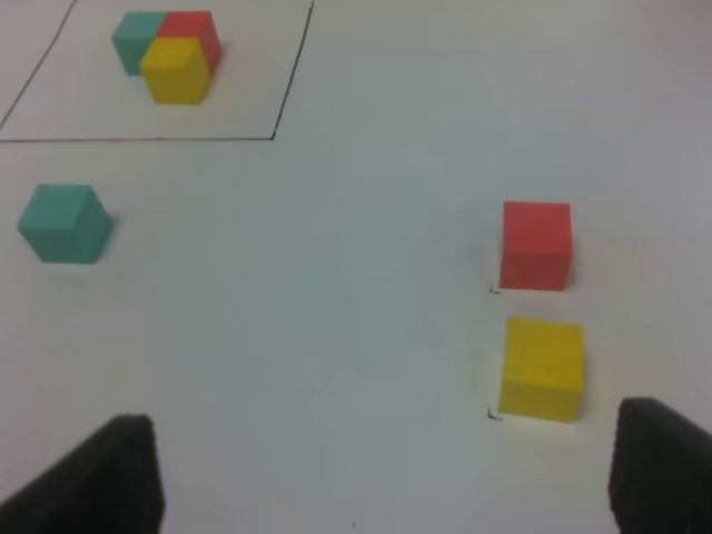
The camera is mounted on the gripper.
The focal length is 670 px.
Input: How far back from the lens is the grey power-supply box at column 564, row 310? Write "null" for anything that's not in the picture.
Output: null
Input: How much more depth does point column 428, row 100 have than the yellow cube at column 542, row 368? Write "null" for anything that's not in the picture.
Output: About 0.177m
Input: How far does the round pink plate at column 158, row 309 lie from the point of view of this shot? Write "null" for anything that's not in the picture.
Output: null
